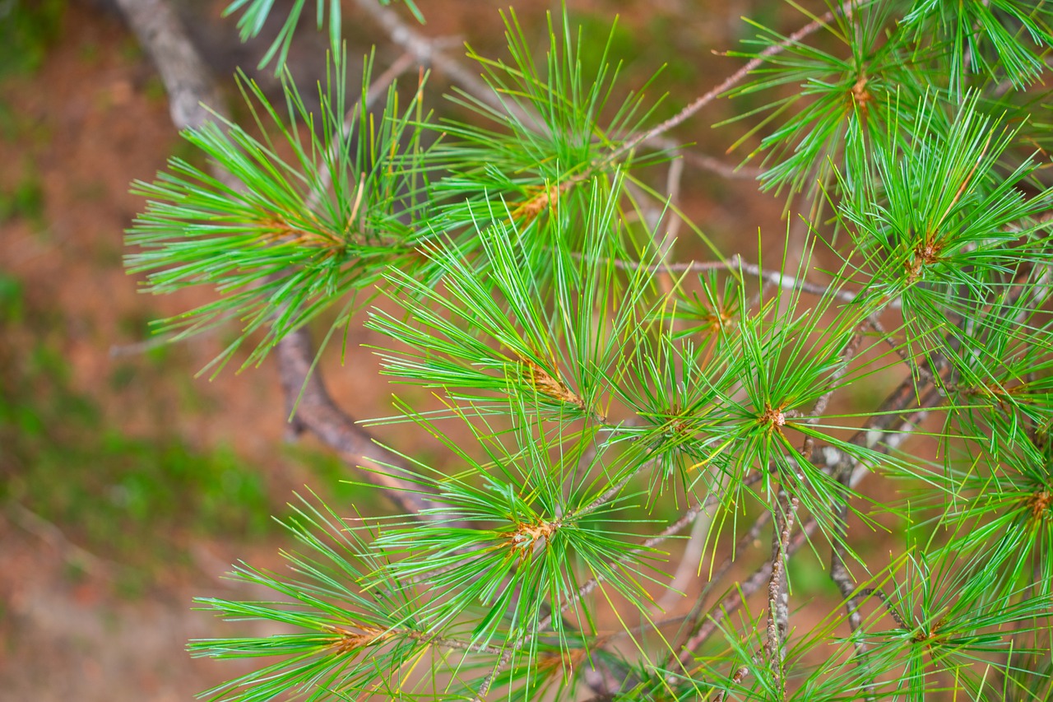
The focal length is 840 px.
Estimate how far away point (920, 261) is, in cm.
24.7
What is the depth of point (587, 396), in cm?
26.0
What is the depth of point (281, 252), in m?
0.298
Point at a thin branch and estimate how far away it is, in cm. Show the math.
Location: (837, 466)
Edge pixels: (679, 660), (930, 388)
Size in pixels = √((930 - 679)² + (660 - 388)²) = 370 px
Physical size ≈ 13.0 cm
Depth = focal length × physical size / size in pixels = 840 × 13.0 / 370 = 29.5 cm
